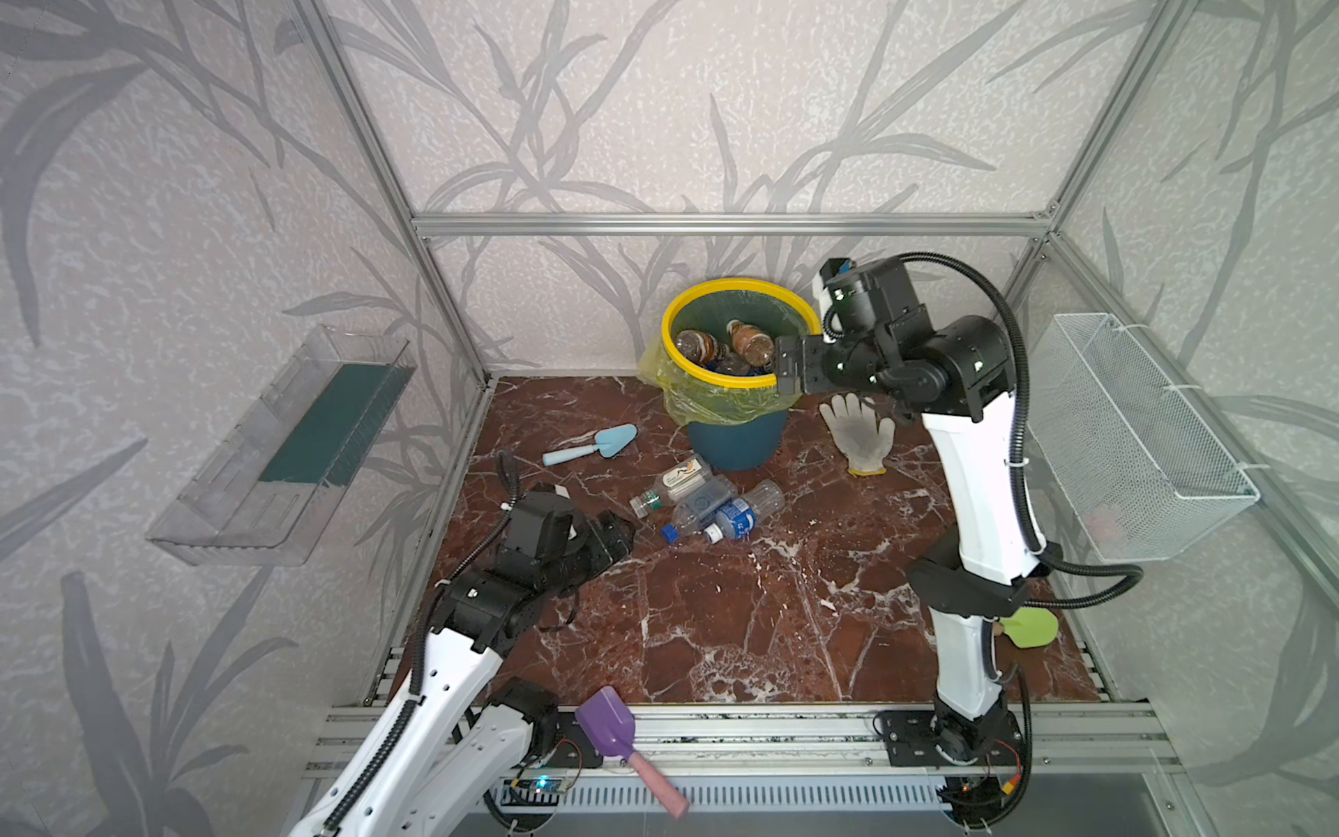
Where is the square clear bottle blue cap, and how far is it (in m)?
(689, 515), 0.941 m
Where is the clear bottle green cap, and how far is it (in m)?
(695, 469), 0.989 m
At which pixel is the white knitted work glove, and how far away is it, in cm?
(864, 440), 110.5 cm
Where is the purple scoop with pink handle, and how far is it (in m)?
(603, 717), 0.761 m
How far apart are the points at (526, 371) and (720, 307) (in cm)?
56.5
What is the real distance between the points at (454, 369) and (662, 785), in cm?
93.3
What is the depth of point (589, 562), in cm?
65.8
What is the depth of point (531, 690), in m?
0.677
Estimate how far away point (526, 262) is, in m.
1.054
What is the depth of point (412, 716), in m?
0.436
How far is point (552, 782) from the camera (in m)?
0.719
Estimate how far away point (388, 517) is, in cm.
93.2
